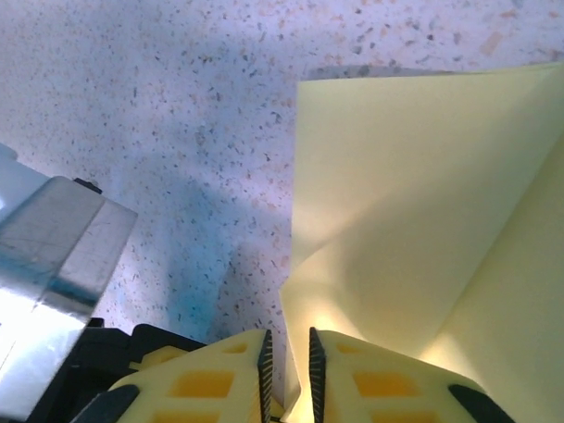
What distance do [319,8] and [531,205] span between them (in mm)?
88

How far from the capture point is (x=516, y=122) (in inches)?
3.40

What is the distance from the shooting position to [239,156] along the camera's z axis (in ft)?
0.495

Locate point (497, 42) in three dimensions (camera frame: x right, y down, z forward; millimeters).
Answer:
(53, -42, 88)

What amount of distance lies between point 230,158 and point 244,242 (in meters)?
0.036

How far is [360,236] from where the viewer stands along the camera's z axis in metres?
0.116

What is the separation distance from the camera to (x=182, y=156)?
0.578ft

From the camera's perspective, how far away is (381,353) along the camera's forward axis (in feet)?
0.244

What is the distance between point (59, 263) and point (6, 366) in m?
0.033

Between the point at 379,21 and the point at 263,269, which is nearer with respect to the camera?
the point at 379,21

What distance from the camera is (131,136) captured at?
0.207m

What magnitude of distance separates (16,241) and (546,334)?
0.121m

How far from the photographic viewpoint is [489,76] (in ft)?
0.294

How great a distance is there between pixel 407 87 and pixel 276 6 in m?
0.062

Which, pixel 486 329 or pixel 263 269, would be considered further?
pixel 263 269

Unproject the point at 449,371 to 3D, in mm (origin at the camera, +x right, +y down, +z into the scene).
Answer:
(31, 30, 67)

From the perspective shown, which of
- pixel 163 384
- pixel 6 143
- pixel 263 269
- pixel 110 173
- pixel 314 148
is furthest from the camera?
pixel 6 143

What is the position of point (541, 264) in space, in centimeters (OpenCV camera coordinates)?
(6.2, 1.3, 8.5)

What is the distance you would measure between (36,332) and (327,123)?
0.099 m

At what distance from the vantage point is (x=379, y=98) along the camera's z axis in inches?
4.29

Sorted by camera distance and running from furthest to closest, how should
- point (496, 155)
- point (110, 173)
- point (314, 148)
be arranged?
point (110, 173), point (314, 148), point (496, 155)

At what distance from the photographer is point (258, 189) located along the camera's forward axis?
0.145 metres
